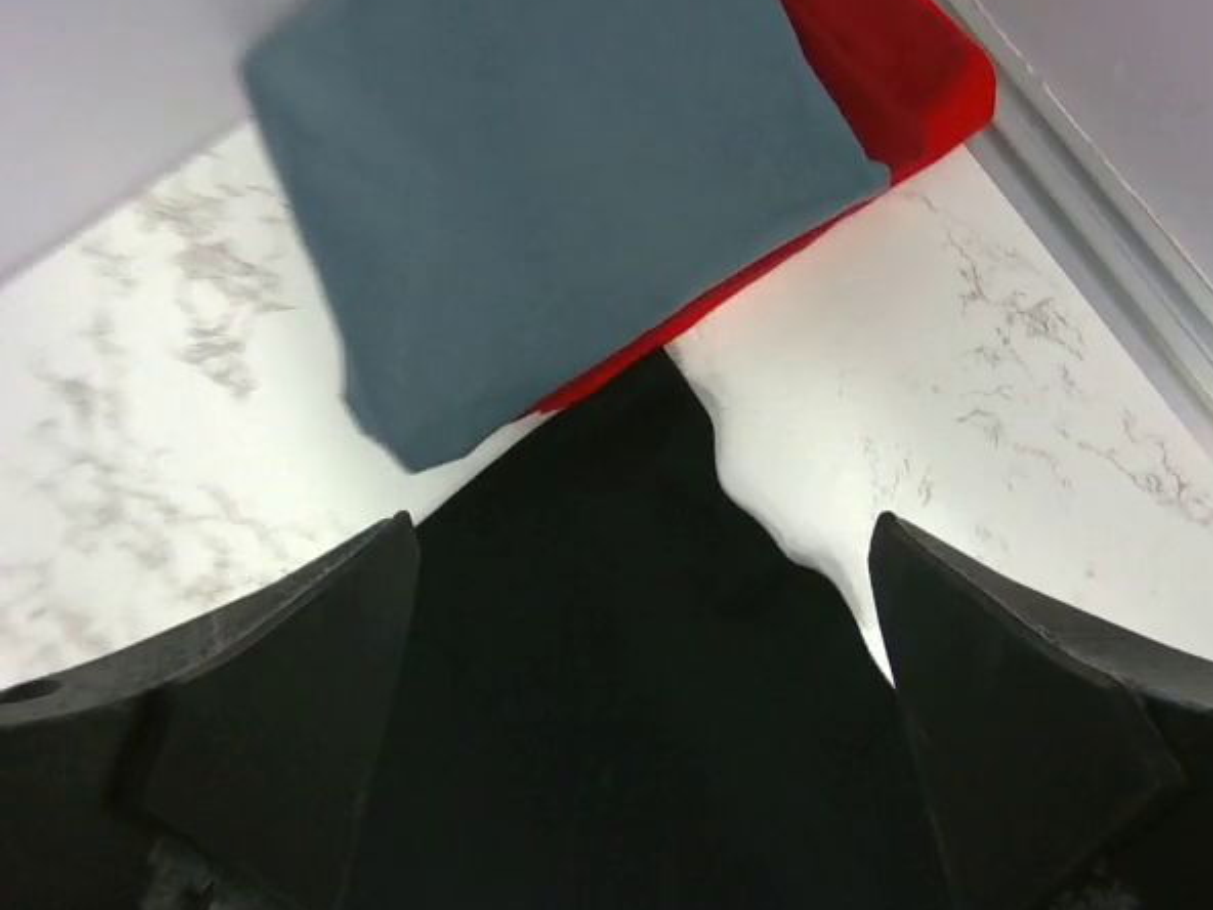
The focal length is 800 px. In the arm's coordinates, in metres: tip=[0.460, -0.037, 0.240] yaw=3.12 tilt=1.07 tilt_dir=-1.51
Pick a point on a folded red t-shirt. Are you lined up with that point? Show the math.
Folded red t-shirt: pixel (904, 58)
Spot straight below the gripper: (718, 569)
Offset right in the image ≈ 0.089 m
Offset up in the image ≈ 0.217 m
Image right, in the arm's axes = (cos(yaw), sin(yaw)) = (cos(3.12), sin(3.12)) = (-1.000, 0.022)
Image up, in the arm's axes = (-sin(yaw), cos(yaw)) = (-0.022, -1.000)
Move = offset right × image right + offset up × image up = 0.089 × (-1.000, 0.022) + 0.217 × (-0.022, -1.000) = (-0.094, -0.215) m
Target = tip + move = (0.460, -0.037) + (-0.094, -0.215) = (0.366, -0.252) m
Length of the move = √((-0.094)² + (-0.215)²) = 0.235 m
Lined up (within 0.02 m)? 0.235 ≥ 0.02, so no
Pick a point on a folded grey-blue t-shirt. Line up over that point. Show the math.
Folded grey-blue t-shirt: pixel (554, 160)
Spot straight below the gripper: (718, 569)
Offset right in the image ≈ -0.054 m
Offset up in the image ≈ 0.155 m
Image right, in the arm's axes = (cos(yaw), sin(yaw)) = (cos(3.12), sin(3.12)) = (-1.000, 0.022)
Image up, in the arm's axes = (-sin(yaw), cos(yaw)) = (-0.022, -1.000)
Move = offset right × image right + offset up × image up = -0.054 × (-1.000, 0.022) + 0.155 × (-0.022, -1.000) = (0.051, -0.156) m
Target = tip + move = (0.460, -0.037) + (0.051, -0.156) = (0.511, -0.193) m
Length of the move = √(0.051² + (-0.156)²) = 0.164 m
Lined up already (within 0.02 m)? 0.164 ≥ 0.02, so no
